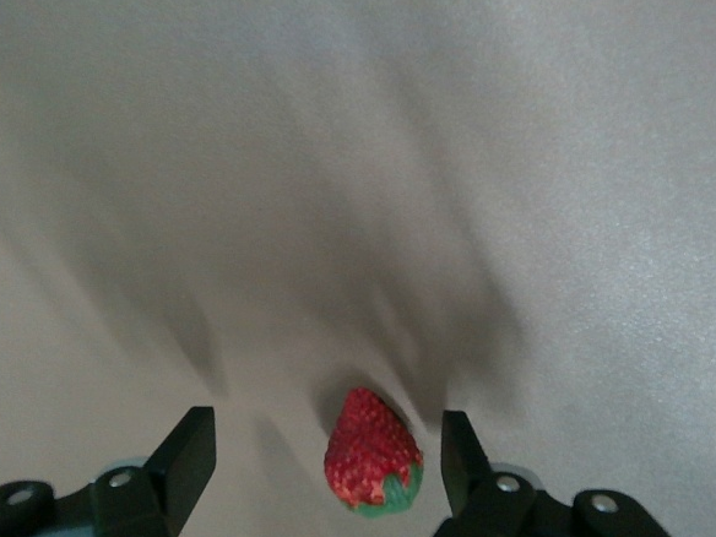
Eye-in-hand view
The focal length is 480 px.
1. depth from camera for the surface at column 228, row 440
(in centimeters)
18.1
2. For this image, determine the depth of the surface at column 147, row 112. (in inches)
6.1
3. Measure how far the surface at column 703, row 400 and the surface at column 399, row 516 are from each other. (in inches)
4.1
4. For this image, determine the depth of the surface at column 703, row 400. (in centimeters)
13.6
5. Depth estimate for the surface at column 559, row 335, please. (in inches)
5.6
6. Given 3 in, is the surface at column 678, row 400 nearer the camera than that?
no
